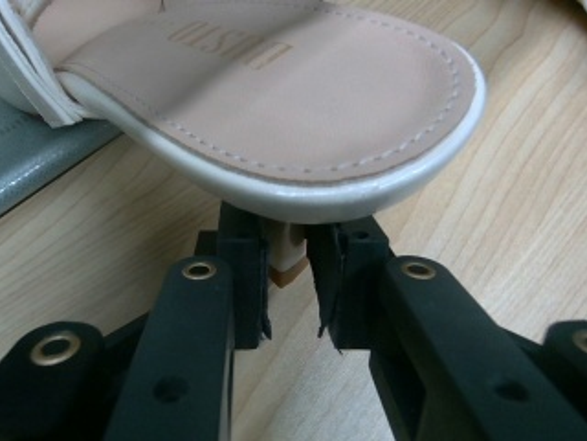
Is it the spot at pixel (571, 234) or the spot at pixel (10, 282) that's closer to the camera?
the spot at pixel (10, 282)
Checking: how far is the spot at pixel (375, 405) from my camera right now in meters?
around 0.12 m
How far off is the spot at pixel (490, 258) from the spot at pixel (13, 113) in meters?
around 0.18 m
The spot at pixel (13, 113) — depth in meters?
around 0.14 m
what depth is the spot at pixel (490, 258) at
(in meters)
around 0.15 m
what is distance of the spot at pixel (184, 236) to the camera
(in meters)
around 0.13 m
